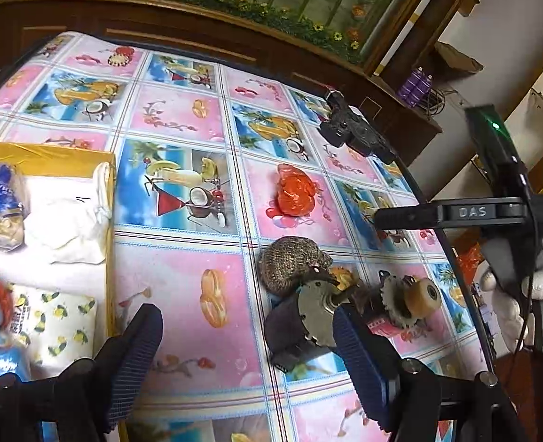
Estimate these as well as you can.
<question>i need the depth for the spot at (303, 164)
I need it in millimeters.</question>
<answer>421</answer>
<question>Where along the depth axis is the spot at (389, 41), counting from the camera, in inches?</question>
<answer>46.7</answer>
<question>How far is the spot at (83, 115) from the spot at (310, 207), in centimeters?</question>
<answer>30.3</answer>
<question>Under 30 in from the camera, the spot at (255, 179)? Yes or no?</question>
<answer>Yes</answer>
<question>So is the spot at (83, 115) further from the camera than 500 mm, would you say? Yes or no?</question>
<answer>No</answer>
